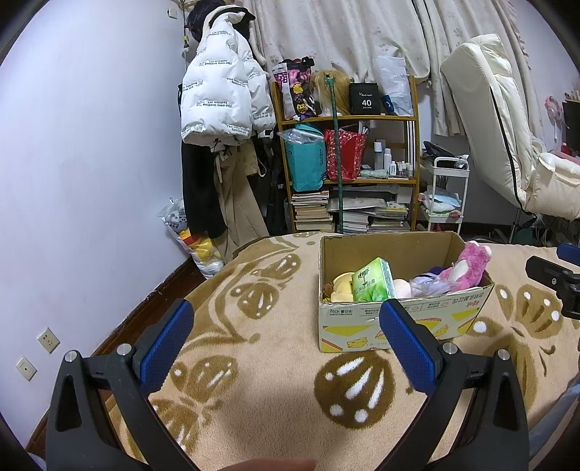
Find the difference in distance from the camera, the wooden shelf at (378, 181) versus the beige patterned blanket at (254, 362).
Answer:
0.737 m.
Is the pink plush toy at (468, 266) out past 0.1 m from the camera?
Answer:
Yes.
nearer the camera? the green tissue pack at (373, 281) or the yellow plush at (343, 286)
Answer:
The green tissue pack.
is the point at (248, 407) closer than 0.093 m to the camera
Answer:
No.
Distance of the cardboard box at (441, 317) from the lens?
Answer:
0.226 m.
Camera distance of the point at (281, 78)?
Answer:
0.871 m.
